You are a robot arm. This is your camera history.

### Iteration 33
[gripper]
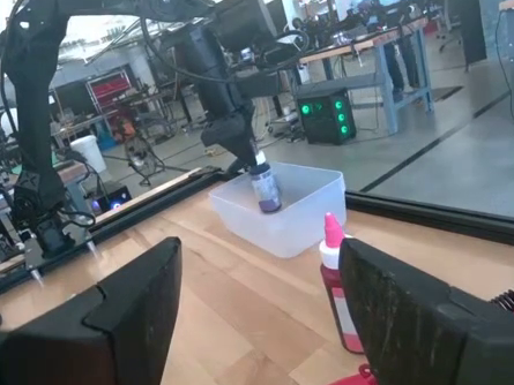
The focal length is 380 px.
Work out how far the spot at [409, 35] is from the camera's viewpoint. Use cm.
351 cm.

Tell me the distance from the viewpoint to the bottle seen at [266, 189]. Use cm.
57 cm.

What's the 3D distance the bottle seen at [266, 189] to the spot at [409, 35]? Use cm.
355 cm.


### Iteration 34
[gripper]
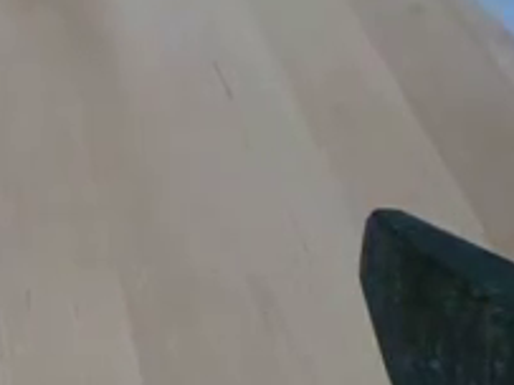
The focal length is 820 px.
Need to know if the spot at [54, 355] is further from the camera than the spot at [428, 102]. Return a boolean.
False

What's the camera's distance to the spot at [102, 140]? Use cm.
35 cm.

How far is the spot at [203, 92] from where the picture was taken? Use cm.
37 cm.

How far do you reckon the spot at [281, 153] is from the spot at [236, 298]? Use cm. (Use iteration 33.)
358 cm.

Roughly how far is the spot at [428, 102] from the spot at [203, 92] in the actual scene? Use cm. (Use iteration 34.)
10 cm.

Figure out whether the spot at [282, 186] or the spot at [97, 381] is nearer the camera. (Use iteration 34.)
The spot at [97, 381].

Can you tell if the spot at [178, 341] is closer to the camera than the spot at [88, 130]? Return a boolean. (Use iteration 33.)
True

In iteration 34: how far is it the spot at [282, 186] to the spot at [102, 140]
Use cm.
8 cm.

